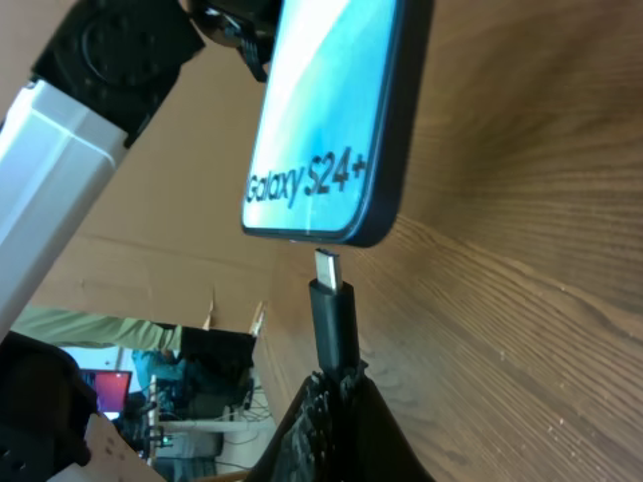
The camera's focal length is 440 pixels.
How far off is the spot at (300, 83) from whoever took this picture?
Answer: 11.0 centimeters
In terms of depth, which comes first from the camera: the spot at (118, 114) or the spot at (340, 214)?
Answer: the spot at (340, 214)
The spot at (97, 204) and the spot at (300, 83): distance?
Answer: 75.5 centimeters
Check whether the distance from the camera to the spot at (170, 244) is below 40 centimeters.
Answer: no
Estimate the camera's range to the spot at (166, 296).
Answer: 85.2 centimeters
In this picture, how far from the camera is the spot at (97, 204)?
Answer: 76.5 centimeters
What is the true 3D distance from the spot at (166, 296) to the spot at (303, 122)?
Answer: 81.4 centimeters
